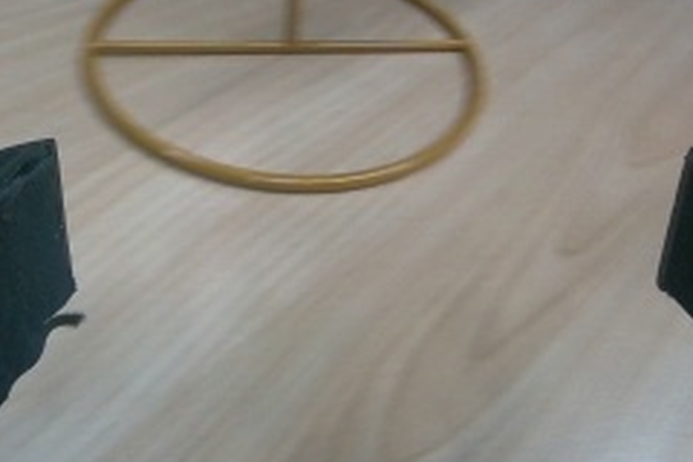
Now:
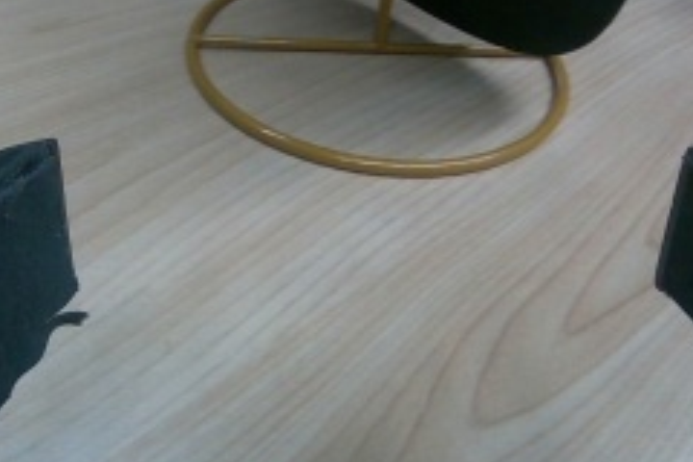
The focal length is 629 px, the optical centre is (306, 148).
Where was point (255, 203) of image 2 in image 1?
[153, 234]
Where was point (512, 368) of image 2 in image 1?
[420, 401]
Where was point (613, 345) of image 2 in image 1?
[521, 366]
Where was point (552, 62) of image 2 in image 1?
[470, 54]
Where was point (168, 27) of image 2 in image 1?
[62, 32]
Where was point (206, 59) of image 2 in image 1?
[104, 68]
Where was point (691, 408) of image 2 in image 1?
[596, 428]
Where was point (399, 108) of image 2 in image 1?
[309, 115]
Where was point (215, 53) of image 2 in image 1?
[113, 61]
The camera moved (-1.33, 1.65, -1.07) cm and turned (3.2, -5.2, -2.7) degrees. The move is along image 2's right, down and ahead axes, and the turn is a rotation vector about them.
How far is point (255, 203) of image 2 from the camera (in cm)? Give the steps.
In image 1: (153, 234)
Lens distortion: small
With the camera's turn undone = (153, 234) rotated by (-3.2, 5.2, 2.7) degrees = (207, 262)
Parallax in y = 262 - 203 = 59 px
Pixels from centre = 262 - 148 = 114 px
Depth = (focal length * move down - pixels from centre * move ahead) / parallax = (629 * 1.65 - 114 * (-1.07)) / 59 = (1037.85 - (-121.98)) / 59 = 1159.83 / 59 = 19.7 cm
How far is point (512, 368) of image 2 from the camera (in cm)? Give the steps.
In image 1: (420, 401)
Lens distortion: small
With the camera's turn undone = (420, 401) rotated by (-3.2, 5.2, 2.7) degrees = (470, 455)
Parallax in y = 455 - 368 = 87 px
Pixels from centre = 455 - 148 = 307 px
Depth = (focal length * move down - pixels from centre * move ahead) / parallax = (629 * 1.65 - 307 * (-1.07)) / 87 = (1037.85 - (-328.49)) / 87 = 1366.34 / 87 = 15.7 cm
